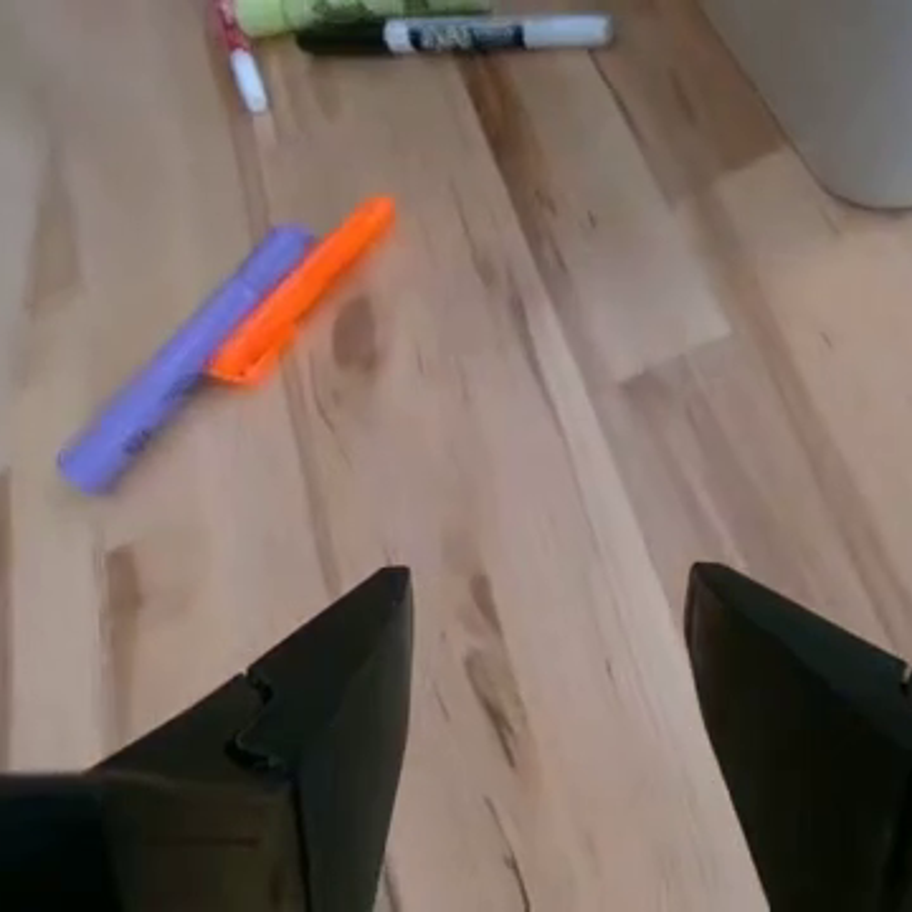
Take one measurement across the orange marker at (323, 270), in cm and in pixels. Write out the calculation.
Real size ≈ 8.6 cm
Opposite edges: (225, 383), (387, 198)
Size in pixels = √((387 − 225)² + (383 − 198)²) = 246 px
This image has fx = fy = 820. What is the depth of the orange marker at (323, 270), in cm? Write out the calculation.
Depth = focal length × real size / size in pixels = 820 × 8.6 / 246 = 28.7 cm
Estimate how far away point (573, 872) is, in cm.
19.4
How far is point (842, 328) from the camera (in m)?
0.217
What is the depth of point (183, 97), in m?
0.369
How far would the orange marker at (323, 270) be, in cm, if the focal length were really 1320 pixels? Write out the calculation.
Depth = focal length × real size / size in pixels = 1320 × 8.6 / 246 = 46.1 cm
